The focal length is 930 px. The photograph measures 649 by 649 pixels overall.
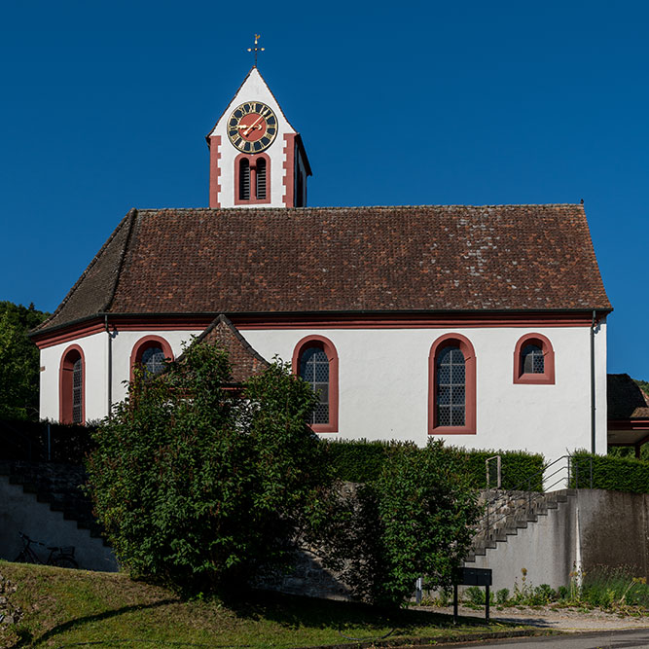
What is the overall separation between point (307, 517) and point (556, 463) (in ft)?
47.9

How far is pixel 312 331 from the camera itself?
106ft

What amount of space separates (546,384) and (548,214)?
25.1 ft

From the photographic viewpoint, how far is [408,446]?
2080cm

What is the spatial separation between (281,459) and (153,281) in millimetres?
16985

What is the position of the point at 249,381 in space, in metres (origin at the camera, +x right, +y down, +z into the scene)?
(-1.55, 1.19, 19.25)

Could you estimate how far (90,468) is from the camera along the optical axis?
61.2 feet

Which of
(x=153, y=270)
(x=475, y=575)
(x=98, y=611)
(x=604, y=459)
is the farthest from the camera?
(x=153, y=270)

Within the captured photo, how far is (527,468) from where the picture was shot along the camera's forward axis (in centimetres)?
2859

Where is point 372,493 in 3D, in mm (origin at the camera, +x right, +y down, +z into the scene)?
(1041, 3698, 20328)

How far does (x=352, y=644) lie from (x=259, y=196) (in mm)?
32268

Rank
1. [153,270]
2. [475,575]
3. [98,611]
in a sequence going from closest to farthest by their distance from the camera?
[98,611] < [475,575] < [153,270]

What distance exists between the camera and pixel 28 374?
5012 cm

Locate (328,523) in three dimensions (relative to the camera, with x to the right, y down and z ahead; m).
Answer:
(0.08, 4.04, 18.84)

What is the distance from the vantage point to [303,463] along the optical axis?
60.7 feet

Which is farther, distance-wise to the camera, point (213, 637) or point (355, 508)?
point (355, 508)

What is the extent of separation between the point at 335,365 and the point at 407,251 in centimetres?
544

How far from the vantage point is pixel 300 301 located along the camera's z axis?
32469mm

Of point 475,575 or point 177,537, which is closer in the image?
point 177,537

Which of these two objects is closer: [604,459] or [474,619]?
[474,619]

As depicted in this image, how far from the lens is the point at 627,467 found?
2756cm

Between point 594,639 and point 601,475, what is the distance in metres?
9.00

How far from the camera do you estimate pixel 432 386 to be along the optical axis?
104ft
